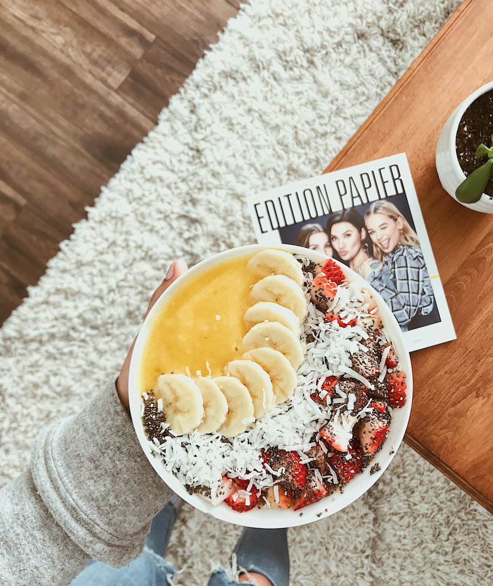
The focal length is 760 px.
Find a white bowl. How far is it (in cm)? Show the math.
Position in the image: (274, 514)
Endpoints: (159, 298), (361, 495)
Size in the image = sqrt((361 - 159)^2 + (495 - 298)^2) = 282 px
Real size ≈ 16.8 cm
Distance = focal length * real size / size in the image = 760 * 16.8 / 282 = 45.3 cm
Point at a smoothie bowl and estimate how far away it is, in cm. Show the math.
Position in the image: (269, 385)
Endpoints: (229, 521), (311, 252)
Size in the image = sqrt((311 - 229)^2 + (521 - 252)^2) = 281 px
Real size ≈ 16.8 cm
Distance = focal length * real size / size in the image = 760 * 16.8 / 281 = 45.4 cm
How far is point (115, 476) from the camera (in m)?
0.485
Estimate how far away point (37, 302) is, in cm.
66.1
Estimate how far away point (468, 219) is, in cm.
50.9
